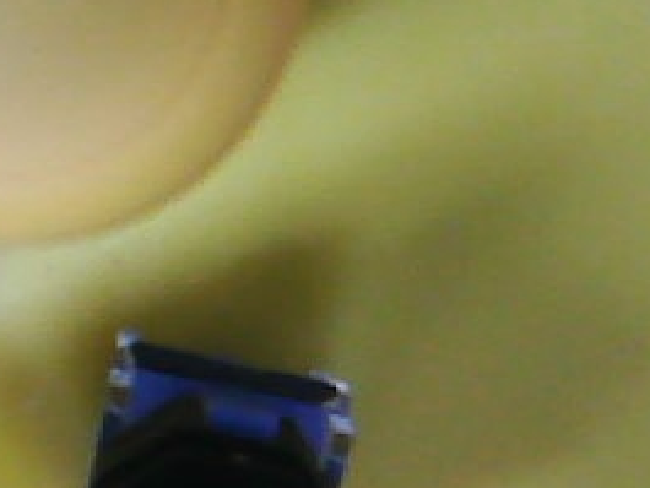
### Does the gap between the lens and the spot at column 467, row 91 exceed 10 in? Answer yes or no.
no

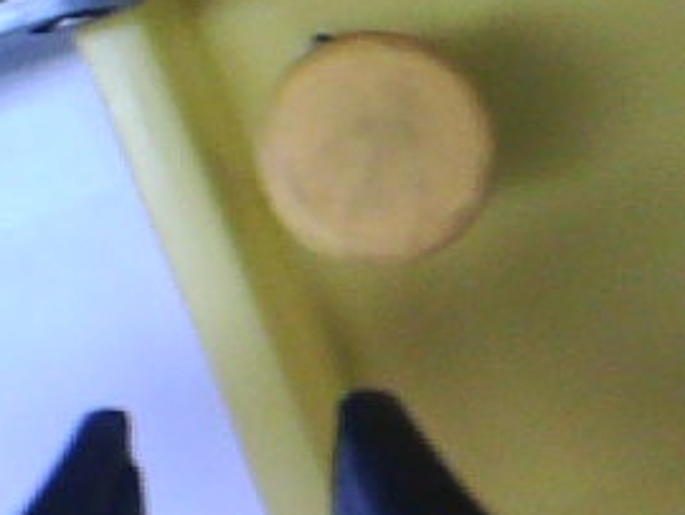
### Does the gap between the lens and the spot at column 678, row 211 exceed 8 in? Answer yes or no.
yes

